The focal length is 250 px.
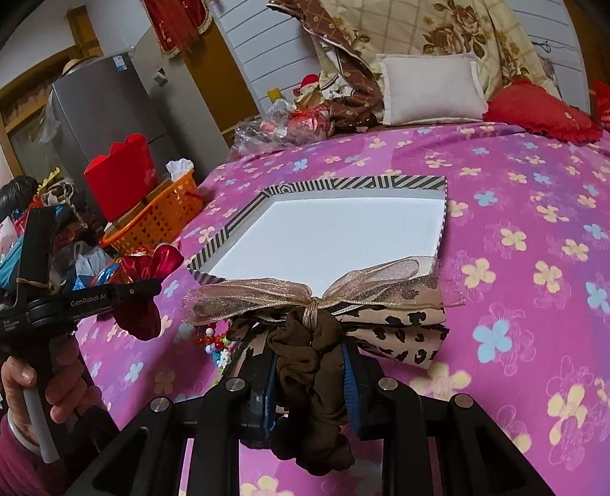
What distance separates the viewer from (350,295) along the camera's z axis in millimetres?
120

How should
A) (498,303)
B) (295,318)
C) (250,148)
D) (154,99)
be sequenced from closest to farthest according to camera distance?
1. (295,318)
2. (498,303)
3. (250,148)
4. (154,99)

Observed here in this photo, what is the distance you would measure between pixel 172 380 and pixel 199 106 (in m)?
1.64

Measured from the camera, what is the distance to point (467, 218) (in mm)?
271

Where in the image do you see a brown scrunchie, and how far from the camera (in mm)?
(311, 375), 95 mm

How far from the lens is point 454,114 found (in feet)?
2.21

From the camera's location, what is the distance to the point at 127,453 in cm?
3.8

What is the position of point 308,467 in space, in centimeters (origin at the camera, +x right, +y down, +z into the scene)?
(0.2, 9.8, 8.2)

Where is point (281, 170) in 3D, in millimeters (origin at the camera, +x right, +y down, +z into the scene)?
(-62, -206, 648)

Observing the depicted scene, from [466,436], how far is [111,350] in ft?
1.69

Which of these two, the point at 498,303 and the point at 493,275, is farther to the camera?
the point at 493,275

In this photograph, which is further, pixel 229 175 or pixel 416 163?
pixel 229 175

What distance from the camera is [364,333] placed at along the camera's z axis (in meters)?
0.11

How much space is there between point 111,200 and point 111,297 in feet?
1.58

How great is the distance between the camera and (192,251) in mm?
483

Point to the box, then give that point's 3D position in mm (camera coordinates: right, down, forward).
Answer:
[303, 186], at (-2, -108, 436)

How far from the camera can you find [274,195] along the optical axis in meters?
0.48

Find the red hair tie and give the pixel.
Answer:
(148, 268)

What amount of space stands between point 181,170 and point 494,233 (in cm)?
71.6

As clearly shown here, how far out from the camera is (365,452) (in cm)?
12.8
